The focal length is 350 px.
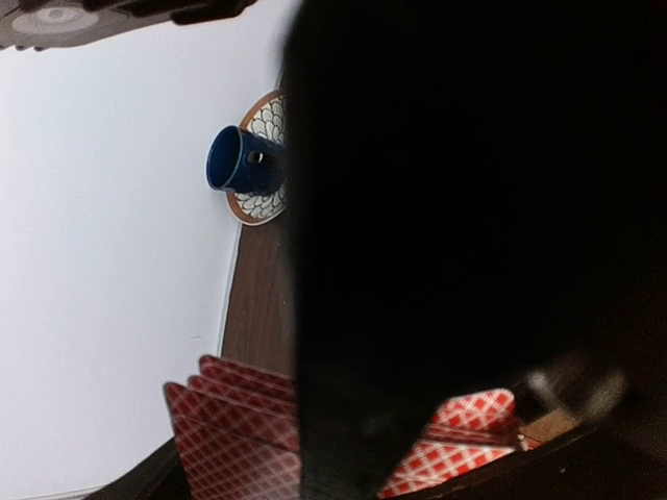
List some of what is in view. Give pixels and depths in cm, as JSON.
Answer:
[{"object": "saucer", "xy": [260, 207], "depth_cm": 50.0}]

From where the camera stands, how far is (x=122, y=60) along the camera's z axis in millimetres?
361

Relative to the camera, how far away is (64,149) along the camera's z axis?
33.9 cm

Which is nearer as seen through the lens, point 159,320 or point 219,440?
point 219,440

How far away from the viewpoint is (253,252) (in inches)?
20.87

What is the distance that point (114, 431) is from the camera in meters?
0.465

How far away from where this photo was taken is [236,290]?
0.554m

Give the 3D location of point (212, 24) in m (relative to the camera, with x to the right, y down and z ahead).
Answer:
(-0.204, -0.369, 0.438)

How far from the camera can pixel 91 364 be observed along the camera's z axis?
16.76 inches

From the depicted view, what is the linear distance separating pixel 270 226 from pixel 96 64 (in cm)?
35.0

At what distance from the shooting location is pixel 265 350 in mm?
499

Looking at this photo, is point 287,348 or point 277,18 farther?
point 277,18

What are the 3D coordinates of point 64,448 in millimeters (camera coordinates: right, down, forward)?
(-457, 309, 392)

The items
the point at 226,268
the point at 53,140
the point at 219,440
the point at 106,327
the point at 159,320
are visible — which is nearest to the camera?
the point at 219,440

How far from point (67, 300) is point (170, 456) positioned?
1.534 ft

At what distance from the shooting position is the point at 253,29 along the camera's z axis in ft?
1.624

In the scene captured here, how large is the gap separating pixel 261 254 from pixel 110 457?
18.33 inches

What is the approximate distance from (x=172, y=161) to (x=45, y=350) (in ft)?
1.113
